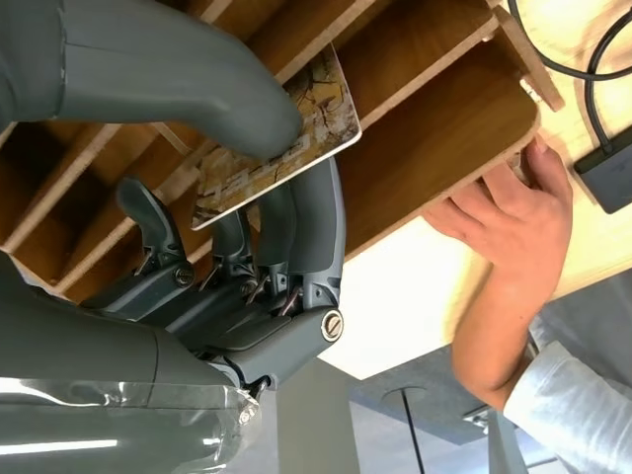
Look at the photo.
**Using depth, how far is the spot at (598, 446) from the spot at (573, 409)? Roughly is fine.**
0.04 m

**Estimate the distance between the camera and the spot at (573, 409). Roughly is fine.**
0.36 m

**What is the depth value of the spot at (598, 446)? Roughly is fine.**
0.35 m

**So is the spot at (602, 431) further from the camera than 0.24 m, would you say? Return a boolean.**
true

